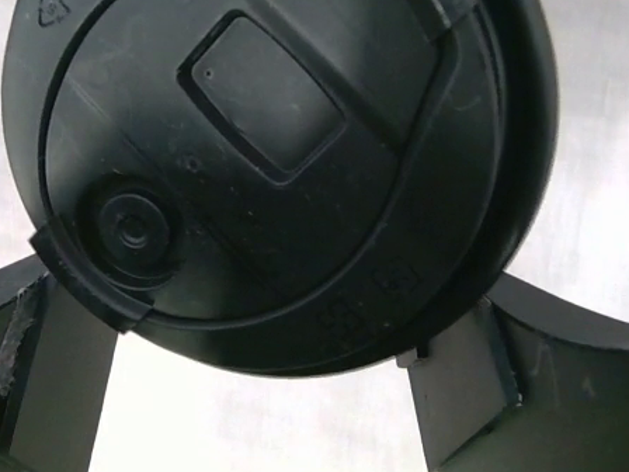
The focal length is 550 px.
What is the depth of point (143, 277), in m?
0.08
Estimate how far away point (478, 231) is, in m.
0.07
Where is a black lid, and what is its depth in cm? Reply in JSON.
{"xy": [266, 93], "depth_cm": 7.2}
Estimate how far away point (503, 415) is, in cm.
7.7
